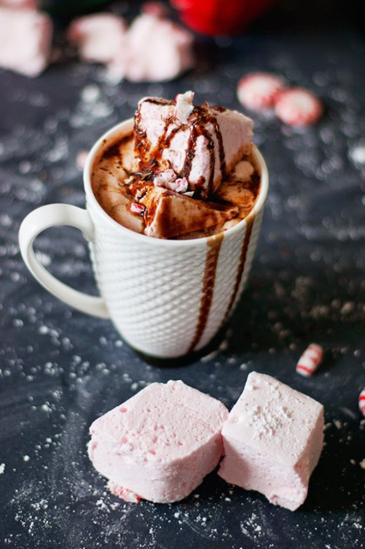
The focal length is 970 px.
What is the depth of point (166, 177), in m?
0.422
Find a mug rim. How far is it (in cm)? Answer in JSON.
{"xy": [148, 239], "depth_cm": 40.9}
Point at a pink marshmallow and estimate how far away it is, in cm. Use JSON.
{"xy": [158, 442], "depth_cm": 41.4}
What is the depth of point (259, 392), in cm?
43.3
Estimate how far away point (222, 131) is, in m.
0.425
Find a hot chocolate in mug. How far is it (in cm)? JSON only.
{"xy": [152, 270], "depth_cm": 42.1}
